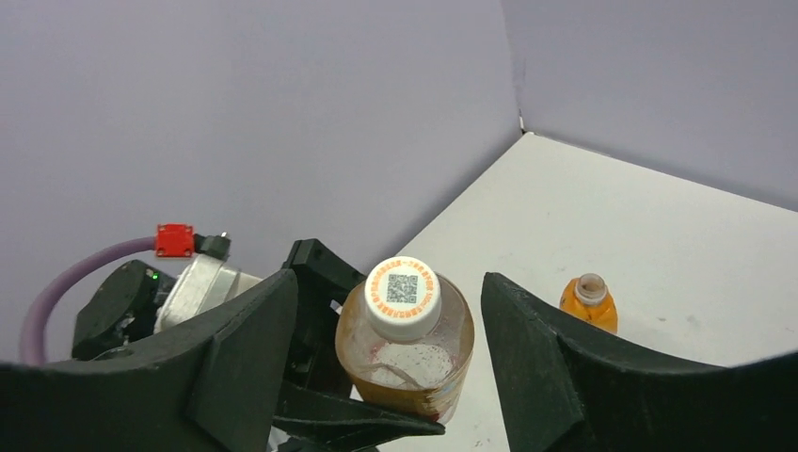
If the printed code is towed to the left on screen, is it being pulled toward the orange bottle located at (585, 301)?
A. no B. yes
A.
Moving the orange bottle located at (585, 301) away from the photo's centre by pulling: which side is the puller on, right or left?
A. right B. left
A.
